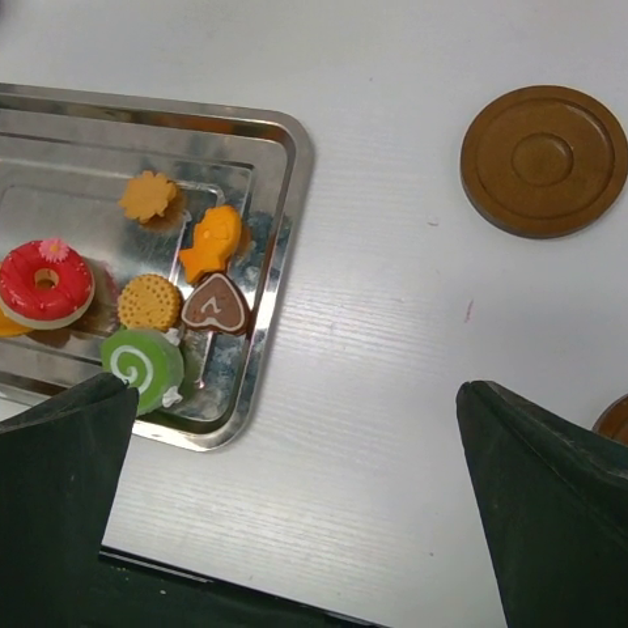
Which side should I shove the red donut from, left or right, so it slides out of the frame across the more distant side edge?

left

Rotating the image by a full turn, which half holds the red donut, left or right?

left

